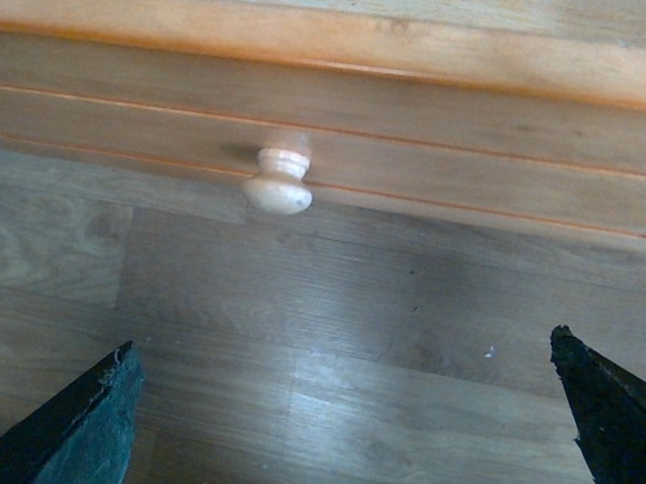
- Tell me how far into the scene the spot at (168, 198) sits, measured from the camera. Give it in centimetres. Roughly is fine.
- 54 cm.
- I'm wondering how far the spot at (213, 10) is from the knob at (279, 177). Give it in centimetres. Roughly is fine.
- 7 cm.
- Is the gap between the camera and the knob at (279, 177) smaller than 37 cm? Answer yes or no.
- Yes.
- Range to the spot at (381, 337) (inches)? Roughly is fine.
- 20 in.
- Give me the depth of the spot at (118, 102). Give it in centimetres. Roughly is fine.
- 16 cm.
